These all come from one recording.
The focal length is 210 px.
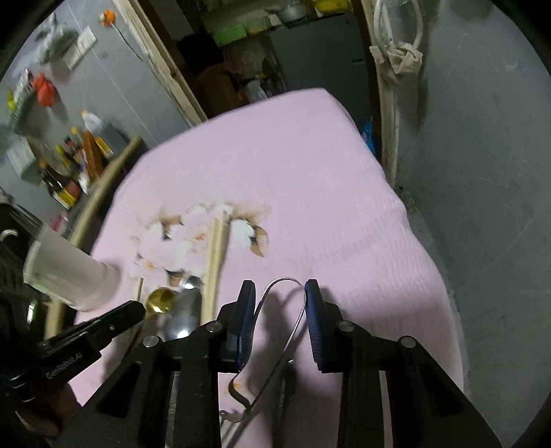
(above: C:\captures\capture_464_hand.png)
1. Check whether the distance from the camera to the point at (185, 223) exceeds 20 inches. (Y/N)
N.
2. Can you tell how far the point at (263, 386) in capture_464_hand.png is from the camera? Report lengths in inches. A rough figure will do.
About 4 inches.
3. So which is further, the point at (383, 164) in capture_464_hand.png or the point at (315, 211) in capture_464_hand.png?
The point at (383, 164) in capture_464_hand.png.
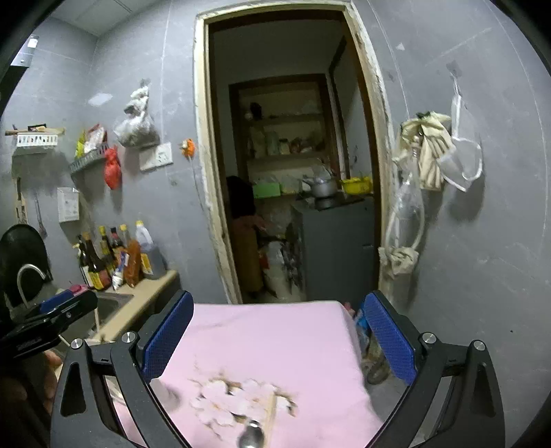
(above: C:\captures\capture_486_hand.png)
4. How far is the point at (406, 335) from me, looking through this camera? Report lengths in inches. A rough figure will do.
About 3 inches.
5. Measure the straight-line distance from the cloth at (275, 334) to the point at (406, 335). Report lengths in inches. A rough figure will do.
About 17 inches.
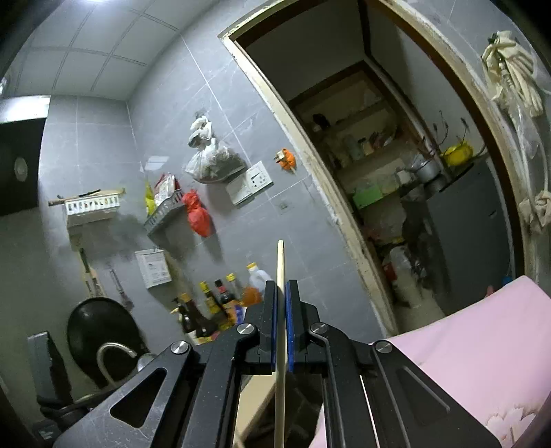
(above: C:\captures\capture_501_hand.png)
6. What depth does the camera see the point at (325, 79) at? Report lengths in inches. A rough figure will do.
About 61 inches.
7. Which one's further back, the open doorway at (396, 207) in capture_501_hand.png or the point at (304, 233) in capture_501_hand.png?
The open doorway at (396, 207) in capture_501_hand.png.
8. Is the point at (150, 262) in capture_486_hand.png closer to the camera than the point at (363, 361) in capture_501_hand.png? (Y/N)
N.
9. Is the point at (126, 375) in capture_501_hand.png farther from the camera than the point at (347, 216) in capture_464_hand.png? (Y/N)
Y.
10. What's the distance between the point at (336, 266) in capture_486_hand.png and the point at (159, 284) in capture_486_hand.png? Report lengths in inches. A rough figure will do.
About 38 inches.
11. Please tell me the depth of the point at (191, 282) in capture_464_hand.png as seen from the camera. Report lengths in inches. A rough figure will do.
About 7 inches.
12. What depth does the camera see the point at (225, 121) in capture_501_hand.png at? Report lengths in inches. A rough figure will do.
About 28 inches.
